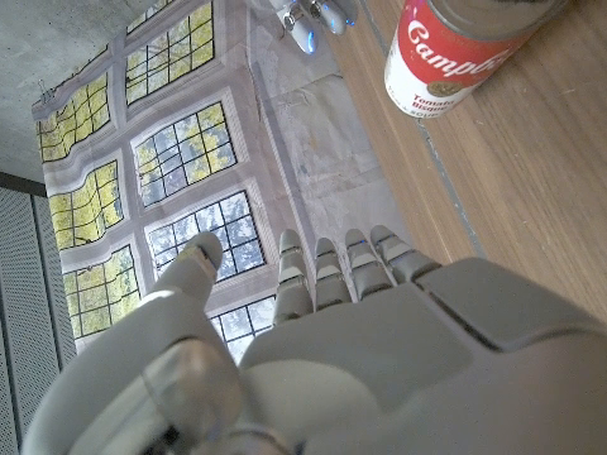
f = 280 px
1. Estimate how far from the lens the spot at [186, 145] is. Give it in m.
Its depth is about 0.698 m.
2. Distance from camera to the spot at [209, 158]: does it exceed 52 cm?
yes
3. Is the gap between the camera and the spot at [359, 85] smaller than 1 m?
yes
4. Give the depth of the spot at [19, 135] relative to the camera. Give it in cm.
Close to 116.1 cm.
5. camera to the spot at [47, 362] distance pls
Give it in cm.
About 119.9 cm from the camera.
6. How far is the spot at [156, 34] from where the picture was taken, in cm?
80.2 cm, roughly.
